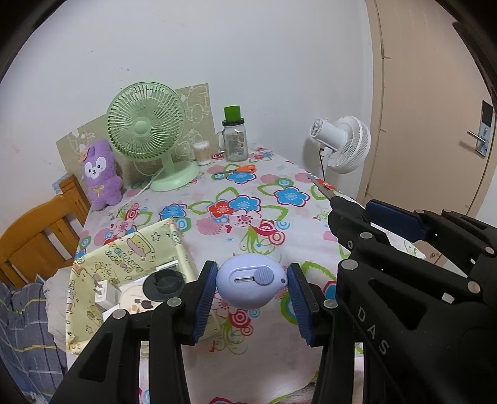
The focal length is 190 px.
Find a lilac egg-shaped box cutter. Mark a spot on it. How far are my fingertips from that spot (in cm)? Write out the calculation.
Where the fingertips would meet: pixel (250, 266), depth ≈ 13.1 cm
Lilac egg-shaped box cutter: pixel (250, 284), depth ≈ 10.9 cm
Forward = object depth - fingertip depth = 10.9 - 13.1 = -2.2 cm
Right of the fingertips ≈ 0.0 cm
Down from the fingertips ≈ 0.6 cm
Total distance = √(forward² + right² + down²) = √((-2.2)² + 0.0² + 0.6²) = 2.3 cm
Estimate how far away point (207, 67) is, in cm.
50.2
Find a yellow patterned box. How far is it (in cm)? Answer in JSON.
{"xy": [124, 252], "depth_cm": 24.4}
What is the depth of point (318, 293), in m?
0.081
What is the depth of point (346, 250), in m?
0.304
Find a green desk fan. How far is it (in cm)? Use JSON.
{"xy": [146, 124], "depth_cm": 35.8}
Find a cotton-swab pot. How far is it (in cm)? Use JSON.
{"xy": [201, 152], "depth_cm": 60.9}
